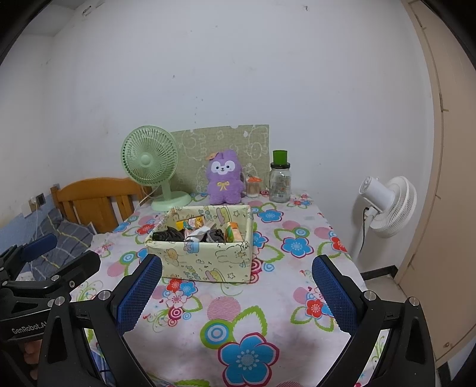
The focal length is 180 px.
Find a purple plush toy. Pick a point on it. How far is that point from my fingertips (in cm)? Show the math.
Where the fingertips would meet: pixel (238, 254), depth ≈ 12.9 cm
Purple plush toy: pixel (223, 171), depth ≈ 67.5 cm
Forward = object depth - fingertip depth = 67.5 - 12.9 = 54.6 cm
Right of the fingertips ≈ -4.8 cm
Down from the fingertips ≈ -15.8 cm
Straight-line distance = √(forward² + right² + down²) = √(54.6² + (-4.8)² + (-15.8)²) = 57.0 cm
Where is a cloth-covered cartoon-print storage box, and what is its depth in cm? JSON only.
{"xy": [212, 262], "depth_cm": 30.9}
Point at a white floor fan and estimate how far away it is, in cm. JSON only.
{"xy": [392, 202], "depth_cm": 55.7}
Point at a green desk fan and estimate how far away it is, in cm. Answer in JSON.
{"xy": [149, 153], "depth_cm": 53.4}
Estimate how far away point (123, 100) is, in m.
0.651
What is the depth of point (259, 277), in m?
0.343
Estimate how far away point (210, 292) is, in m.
0.314
